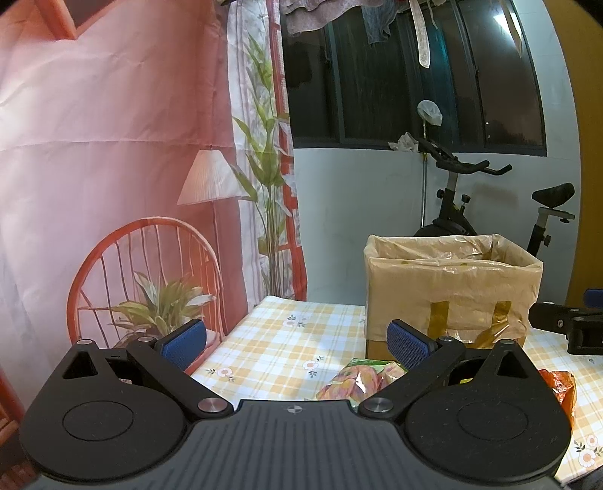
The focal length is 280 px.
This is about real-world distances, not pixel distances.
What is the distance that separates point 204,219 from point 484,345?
0.600 meters

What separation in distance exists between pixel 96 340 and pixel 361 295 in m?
1.557

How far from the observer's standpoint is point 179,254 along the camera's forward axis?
532mm

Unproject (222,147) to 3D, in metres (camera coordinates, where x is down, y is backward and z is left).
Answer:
(-0.262, -0.635, 0.177)

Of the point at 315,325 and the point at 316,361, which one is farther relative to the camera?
the point at 315,325

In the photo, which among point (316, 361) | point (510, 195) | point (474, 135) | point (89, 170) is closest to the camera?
point (89, 170)

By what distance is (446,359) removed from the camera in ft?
0.257

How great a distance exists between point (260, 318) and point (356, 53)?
1818mm

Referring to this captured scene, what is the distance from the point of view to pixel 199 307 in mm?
595

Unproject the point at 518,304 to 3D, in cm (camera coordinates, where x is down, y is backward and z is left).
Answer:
(7.6, -33.2, -34.8)

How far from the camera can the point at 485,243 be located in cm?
49.5

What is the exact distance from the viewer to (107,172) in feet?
1.174

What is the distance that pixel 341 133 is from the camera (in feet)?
5.102

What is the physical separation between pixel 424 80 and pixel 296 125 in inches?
47.36

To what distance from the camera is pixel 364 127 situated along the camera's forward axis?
165.1 cm

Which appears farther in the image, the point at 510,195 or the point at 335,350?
the point at 510,195

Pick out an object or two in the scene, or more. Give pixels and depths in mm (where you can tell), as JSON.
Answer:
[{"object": "table", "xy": [279, 339], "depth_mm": 608}, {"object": "orange snack bag", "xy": [562, 388]}, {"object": "plastic bag", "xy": [452, 290], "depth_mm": 360}]

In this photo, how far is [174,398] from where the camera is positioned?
0.062 metres
